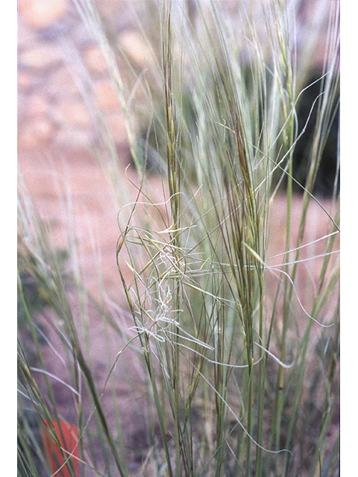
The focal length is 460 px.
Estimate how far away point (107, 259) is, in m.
2.306
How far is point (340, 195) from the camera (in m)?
2.338
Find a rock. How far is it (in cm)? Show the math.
Location: (41, 57)
Edges: (19, 59), (62, 54)
Size in pixels = sqrt((62 - 19)**2 + (59 - 54)**2) = 43 px
Real size ~ 22.0 cm
Depth = focal length * real size / size in pixels = 460 * 22.0 / 43 = 235.3 cm
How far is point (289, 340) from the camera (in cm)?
231.8
